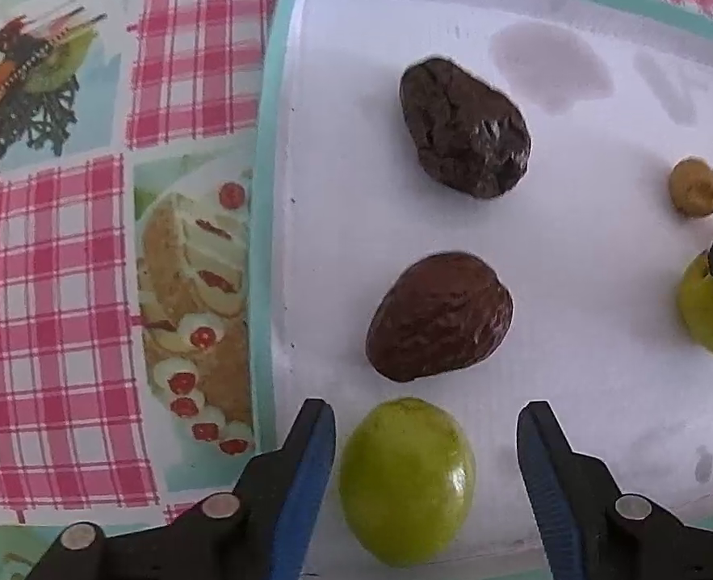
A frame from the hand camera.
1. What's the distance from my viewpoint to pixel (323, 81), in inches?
6.9 in
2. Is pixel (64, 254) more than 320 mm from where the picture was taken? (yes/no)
no
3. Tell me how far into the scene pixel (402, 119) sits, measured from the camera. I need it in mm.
176 mm
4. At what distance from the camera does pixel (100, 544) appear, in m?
0.069 m
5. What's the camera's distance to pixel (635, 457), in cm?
16.1 cm
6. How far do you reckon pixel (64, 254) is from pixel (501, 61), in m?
0.189 m
